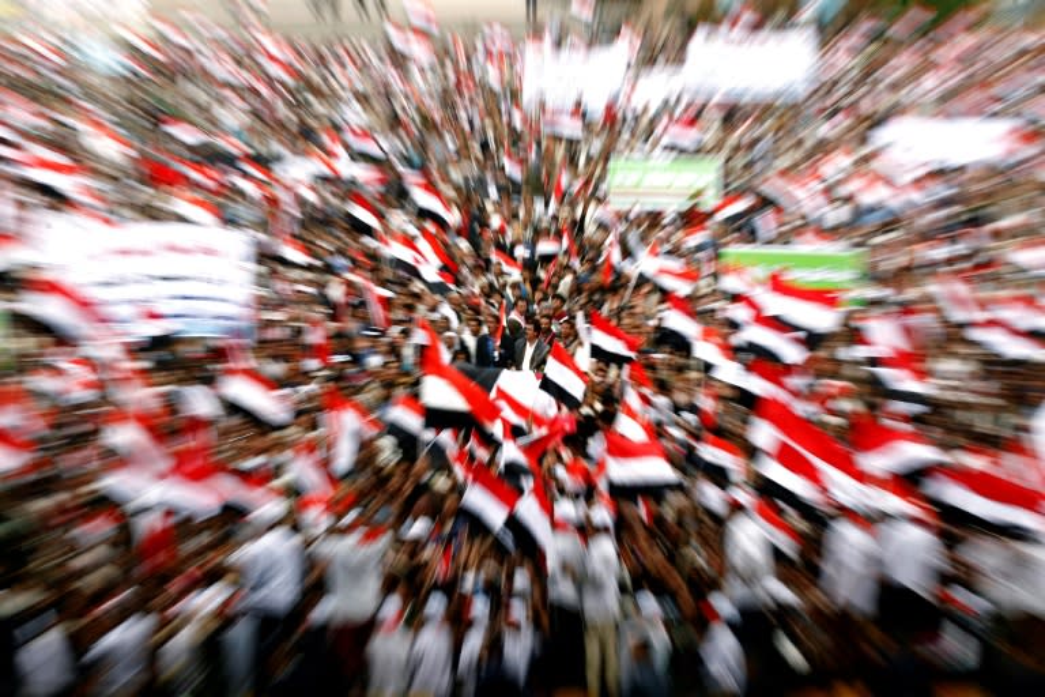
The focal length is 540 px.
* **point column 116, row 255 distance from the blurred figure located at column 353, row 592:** 3.62 meters
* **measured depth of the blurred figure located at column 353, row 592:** 4.35 meters
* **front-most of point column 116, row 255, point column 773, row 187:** point column 116, row 255
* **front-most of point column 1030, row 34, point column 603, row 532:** point column 603, row 532
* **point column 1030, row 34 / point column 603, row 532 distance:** 6.89 meters
